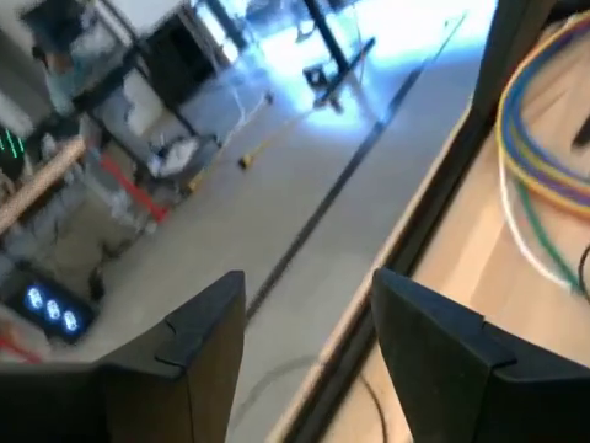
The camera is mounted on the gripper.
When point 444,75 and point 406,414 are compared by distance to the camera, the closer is point 406,414.
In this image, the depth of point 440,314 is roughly 0.08 m.
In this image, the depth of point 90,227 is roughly 2.97 m.
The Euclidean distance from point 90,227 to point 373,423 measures 3.16 m.
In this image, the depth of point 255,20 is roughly 4.18 m.
